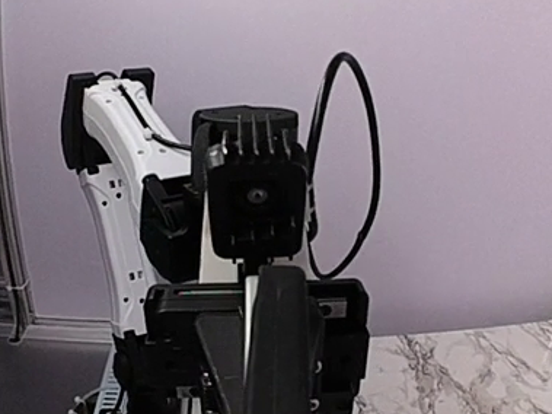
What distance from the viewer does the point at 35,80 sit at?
65.8 cm

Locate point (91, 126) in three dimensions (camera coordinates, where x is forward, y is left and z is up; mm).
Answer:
(477, 186, 81)

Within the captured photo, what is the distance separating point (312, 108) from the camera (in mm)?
719

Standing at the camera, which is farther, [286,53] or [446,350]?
[446,350]

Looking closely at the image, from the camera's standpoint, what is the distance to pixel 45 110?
0.674m

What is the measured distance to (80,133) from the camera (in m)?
0.496

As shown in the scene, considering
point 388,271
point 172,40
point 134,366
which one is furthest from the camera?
point 388,271

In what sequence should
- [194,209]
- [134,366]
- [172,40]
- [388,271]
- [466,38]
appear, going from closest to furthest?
[194,209], [134,366], [172,40], [466,38], [388,271]

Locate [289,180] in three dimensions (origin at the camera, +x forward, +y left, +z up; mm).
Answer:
(179, -5, 10)

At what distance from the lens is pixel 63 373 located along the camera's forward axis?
2.191 feet

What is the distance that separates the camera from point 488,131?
2.515 feet

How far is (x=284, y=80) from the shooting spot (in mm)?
702

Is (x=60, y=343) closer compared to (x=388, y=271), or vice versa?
(x=60, y=343)

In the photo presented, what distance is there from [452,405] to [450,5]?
58.8cm

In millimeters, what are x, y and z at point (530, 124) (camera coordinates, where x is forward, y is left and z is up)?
(771, -433, 138)

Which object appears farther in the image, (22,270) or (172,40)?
(22,270)

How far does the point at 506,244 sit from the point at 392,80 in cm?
37.3

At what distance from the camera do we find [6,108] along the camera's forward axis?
2.180 feet

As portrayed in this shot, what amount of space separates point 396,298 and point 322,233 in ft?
0.624

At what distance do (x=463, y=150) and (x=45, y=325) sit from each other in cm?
75.1

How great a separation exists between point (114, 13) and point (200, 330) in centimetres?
58.0

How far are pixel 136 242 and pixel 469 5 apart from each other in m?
0.590

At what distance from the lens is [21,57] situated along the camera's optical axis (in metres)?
0.643
